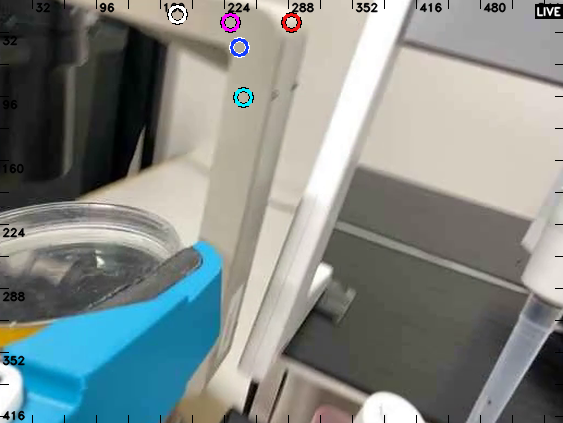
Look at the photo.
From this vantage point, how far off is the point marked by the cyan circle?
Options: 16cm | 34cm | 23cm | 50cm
23cm
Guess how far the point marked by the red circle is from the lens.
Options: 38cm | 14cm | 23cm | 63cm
23cm
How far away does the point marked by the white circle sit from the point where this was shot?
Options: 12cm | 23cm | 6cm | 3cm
23cm
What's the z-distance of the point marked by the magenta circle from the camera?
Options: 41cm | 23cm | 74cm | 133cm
23cm
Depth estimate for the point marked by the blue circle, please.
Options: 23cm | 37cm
23cm
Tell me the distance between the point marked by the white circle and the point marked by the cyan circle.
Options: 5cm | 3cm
5cm
